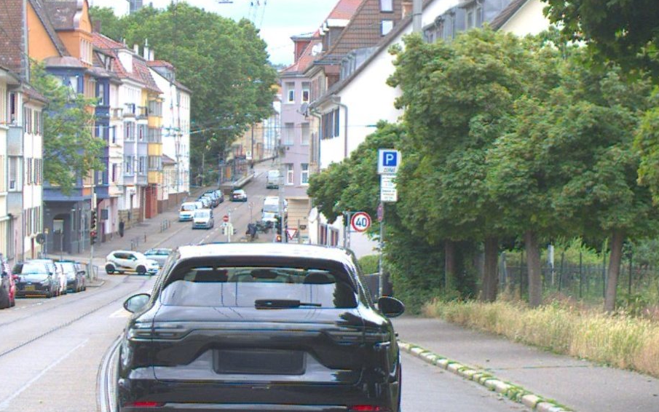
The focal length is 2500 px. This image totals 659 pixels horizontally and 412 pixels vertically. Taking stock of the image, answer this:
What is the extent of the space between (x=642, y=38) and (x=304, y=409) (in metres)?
5.59

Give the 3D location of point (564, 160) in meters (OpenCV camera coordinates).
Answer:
(3.86, -0.74, 41.19)

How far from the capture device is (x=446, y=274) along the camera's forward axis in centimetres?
6790

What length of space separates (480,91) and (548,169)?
754cm

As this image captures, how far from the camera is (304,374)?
15907 millimetres

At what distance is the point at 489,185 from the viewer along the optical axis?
4846cm

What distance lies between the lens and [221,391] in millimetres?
16142

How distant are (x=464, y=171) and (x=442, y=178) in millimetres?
1947

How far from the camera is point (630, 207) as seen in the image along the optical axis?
4075cm

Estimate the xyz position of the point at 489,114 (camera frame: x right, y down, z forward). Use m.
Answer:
(3.12, -1.77, 48.91)

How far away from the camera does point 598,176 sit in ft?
137

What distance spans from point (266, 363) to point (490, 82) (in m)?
33.0

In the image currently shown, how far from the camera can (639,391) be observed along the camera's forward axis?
3104 centimetres

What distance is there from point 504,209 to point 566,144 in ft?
25.6

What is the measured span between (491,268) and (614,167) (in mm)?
26011

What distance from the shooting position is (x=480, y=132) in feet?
162

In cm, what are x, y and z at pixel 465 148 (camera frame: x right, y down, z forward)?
(267, -114, 4935)

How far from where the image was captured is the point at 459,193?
49578 millimetres
